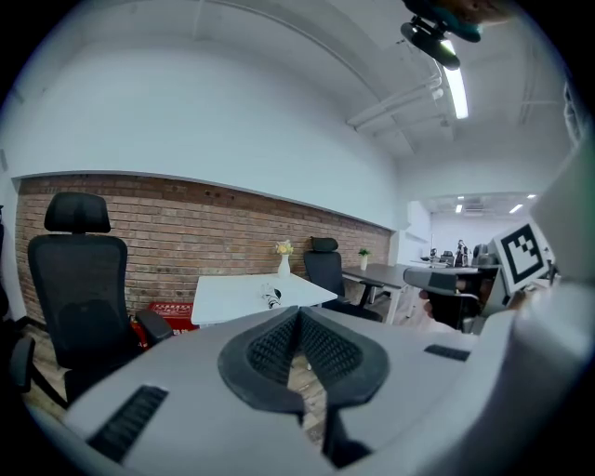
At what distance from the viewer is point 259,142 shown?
1015 mm

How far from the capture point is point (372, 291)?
7.822ft

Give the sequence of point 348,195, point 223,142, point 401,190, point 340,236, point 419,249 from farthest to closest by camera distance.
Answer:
1. point 419,249
2. point 401,190
3. point 340,236
4. point 348,195
5. point 223,142

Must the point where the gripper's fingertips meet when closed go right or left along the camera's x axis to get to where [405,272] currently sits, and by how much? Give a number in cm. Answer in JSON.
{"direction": "right", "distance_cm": 15.5}

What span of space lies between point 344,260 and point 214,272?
5.125 feet

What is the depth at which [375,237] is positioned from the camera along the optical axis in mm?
2343

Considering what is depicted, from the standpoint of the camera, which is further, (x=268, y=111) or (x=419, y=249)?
(x=419, y=249)

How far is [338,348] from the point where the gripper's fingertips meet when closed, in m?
0.05

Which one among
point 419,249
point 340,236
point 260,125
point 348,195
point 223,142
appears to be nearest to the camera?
point 223,142

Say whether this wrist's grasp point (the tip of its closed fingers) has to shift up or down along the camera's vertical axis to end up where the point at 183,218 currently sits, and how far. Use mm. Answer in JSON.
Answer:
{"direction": "up", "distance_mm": 198}

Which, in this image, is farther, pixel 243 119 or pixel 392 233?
pixel 392 233

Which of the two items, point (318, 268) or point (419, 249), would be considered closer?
point (318, 268)

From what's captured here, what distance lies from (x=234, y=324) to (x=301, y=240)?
1369 millimetres

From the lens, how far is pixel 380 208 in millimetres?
2182

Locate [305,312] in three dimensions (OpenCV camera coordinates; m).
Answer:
(0.006, 0.056, 0.098)

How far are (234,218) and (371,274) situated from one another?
1.58 m

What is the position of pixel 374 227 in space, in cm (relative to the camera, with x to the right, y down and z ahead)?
(137.3, -18.7, 231.8)

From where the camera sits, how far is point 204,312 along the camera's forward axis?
1.657ft

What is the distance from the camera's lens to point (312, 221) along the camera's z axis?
151.9 cm

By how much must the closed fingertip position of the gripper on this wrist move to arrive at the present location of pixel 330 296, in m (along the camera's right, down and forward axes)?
(0.207, 0.322, 0.742)

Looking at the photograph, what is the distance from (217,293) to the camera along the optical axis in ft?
2.34

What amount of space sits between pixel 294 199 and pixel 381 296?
2.86 metres

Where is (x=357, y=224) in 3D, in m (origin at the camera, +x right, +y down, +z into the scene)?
(0.908, -0.199, 2.011)

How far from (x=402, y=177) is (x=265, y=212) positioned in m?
3.31

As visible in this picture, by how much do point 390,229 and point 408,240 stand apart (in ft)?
4.24

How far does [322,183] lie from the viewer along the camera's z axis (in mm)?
1399

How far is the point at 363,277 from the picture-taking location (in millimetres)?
1417
